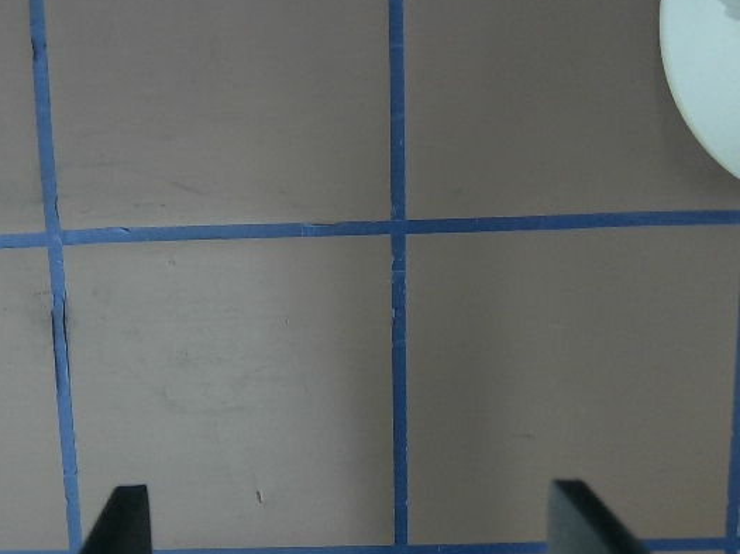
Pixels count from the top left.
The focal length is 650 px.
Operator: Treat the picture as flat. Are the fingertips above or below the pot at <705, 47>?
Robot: below
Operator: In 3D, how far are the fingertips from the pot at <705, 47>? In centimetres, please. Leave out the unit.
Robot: 37.0
